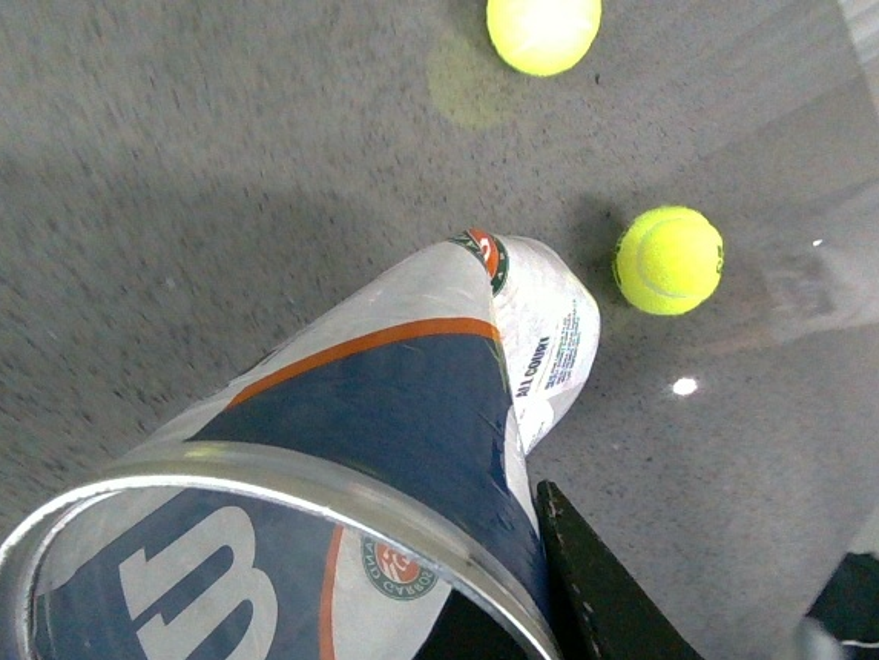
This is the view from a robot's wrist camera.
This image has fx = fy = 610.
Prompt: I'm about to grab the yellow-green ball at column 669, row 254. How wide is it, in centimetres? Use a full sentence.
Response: The yellow-green ball at column 669, row 254 measures 6.5 centimetres across.

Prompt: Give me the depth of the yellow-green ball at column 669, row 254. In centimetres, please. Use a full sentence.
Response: The yellow-green ball at column 669, row 254 is at a depth of 36.2 centimetres.

